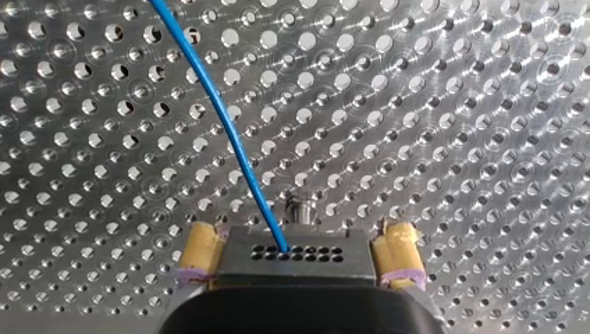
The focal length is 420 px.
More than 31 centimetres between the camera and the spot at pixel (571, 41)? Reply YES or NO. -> NO
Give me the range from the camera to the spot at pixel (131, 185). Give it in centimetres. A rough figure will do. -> It's 26 centimetres away.
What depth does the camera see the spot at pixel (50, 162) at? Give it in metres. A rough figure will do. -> Estimated at 0.25 metres.
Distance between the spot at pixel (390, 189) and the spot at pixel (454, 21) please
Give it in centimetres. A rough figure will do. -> That's roughly 10 centimetres.
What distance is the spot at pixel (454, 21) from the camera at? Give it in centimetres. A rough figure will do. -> About 21 centimetres from the camera.
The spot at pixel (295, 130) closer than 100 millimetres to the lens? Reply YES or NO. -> NO
